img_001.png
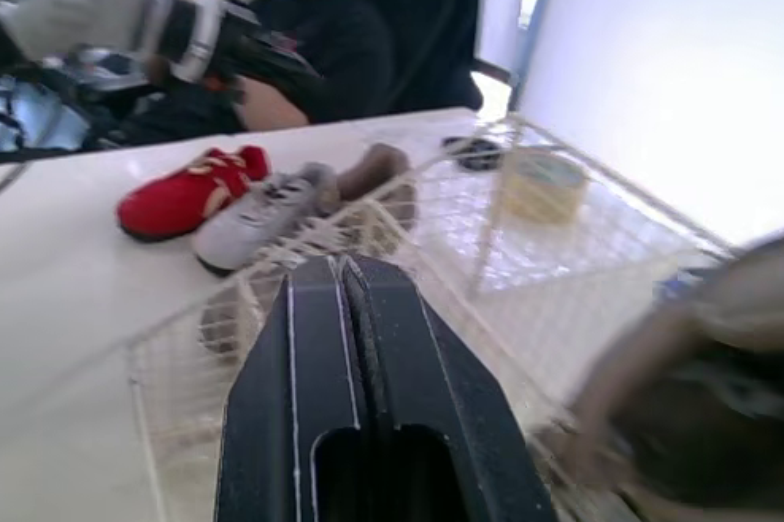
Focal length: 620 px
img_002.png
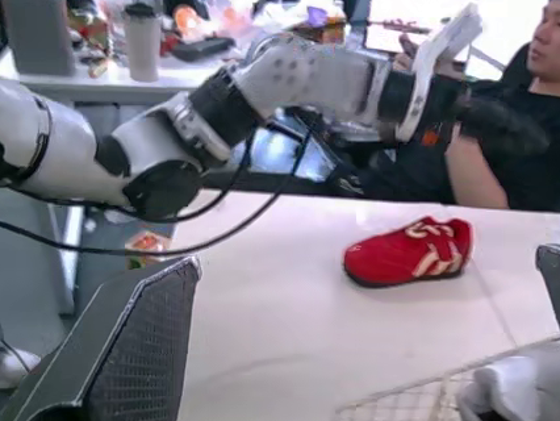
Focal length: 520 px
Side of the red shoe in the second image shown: right.
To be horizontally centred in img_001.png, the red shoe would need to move right.
